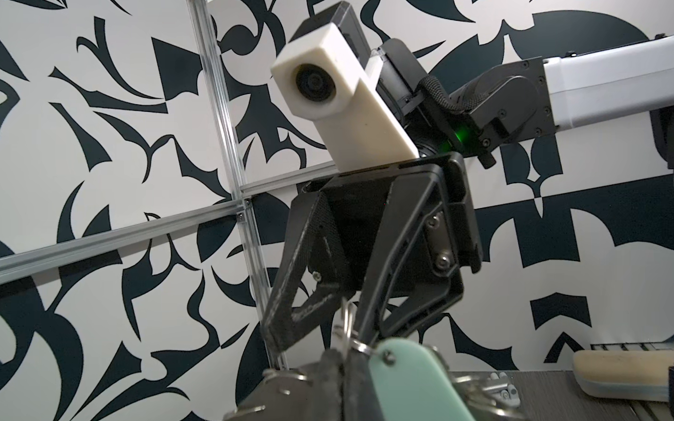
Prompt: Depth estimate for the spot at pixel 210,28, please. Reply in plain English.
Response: The distance from the camera to the spot at pixel 210,28 is 0.818 m.

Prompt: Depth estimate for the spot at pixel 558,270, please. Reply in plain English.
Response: The distance from the camera to the spot at pixel 558,270 is 0.623 m.

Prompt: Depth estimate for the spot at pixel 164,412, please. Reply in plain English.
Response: The distance from the camera to the spot at pixel 164,412 is 0.613 m.

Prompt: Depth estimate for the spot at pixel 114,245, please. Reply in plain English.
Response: The distance from the camera to the spot at pixel 114,245 is 0.540 m.

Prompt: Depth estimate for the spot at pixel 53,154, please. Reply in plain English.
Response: The distance from the camera to the spot at pixel 53,154 is 0.496 m.

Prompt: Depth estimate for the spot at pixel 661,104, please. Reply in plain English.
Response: The distance from the camera to the spot at pixel 661,104 is 0.254 m.

